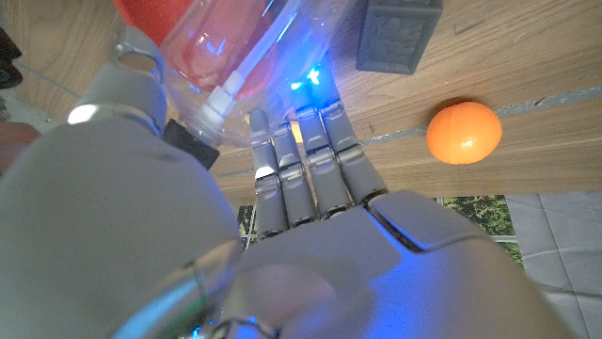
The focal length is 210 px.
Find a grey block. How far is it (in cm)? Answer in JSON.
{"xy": [400, 22], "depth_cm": 16.6}
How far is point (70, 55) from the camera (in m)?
0.366
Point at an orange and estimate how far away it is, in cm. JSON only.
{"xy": [465, 126], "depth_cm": 24.9}
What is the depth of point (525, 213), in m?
0.415
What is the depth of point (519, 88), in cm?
24.6
